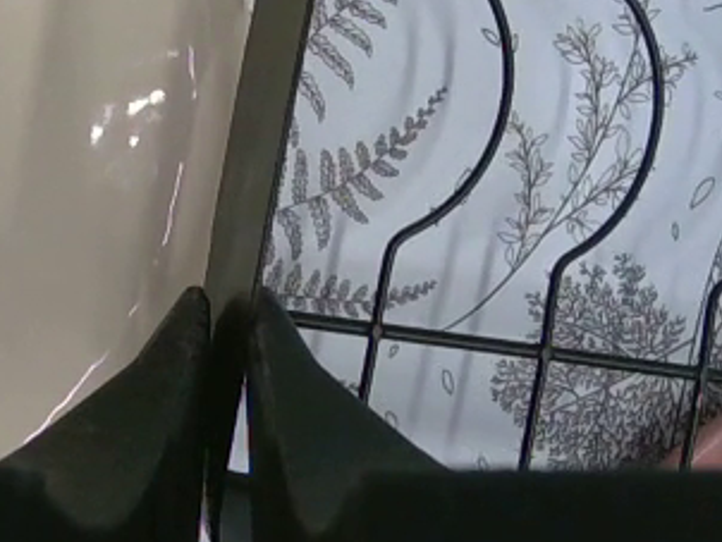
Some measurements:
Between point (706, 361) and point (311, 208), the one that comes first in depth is point (311, 208).
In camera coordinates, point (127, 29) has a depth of 7 in.
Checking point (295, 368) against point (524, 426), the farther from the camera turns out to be point (524, 426).
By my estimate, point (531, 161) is 9 in from the camera.
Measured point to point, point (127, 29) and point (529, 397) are 5 in apart.
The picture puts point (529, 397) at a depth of 9 in.
